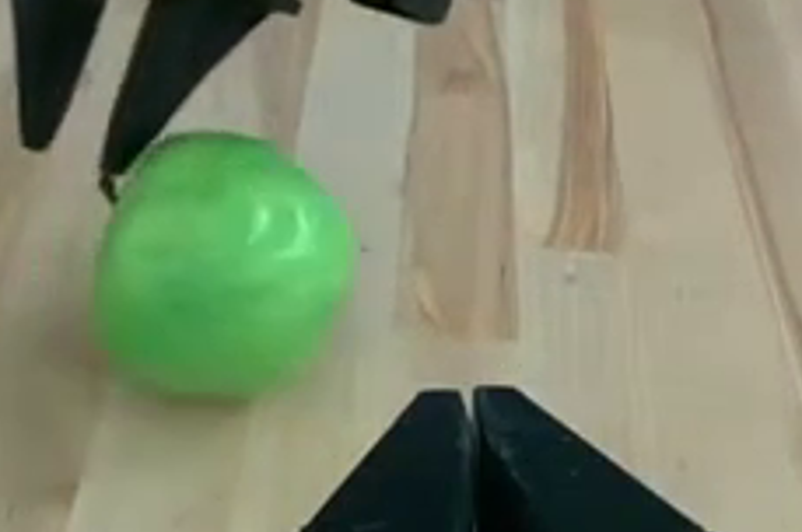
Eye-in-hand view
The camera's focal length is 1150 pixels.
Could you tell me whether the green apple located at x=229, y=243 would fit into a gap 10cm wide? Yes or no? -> Yes
